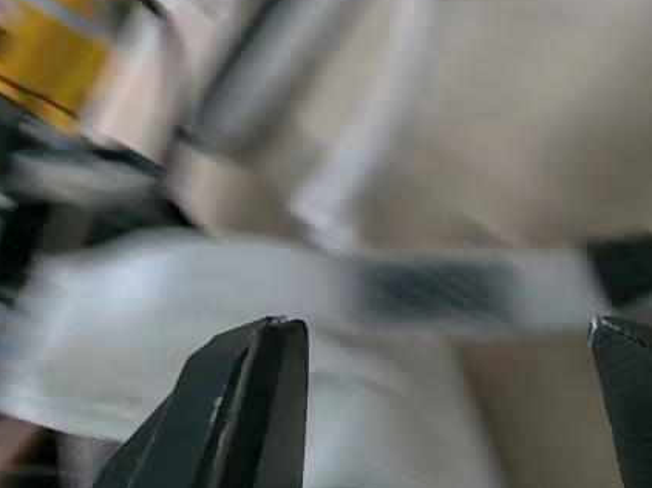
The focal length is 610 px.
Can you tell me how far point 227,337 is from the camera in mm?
84

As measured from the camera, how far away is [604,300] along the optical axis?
0.415 feet

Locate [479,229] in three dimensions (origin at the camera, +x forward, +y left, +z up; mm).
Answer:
(173, -45, 4)

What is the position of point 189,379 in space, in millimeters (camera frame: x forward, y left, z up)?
(75, 17, -17)

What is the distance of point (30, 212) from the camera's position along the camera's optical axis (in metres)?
0.208

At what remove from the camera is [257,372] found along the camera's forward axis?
7.5 centimetres

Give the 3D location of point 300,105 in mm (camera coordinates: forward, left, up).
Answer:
(319, 13, 71)

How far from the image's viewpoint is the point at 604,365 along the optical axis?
0.096 meters

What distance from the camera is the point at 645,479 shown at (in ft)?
0.253

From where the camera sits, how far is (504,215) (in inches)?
6.58

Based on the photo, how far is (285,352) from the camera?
8.2 centimetres

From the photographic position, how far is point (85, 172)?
8.59 inches
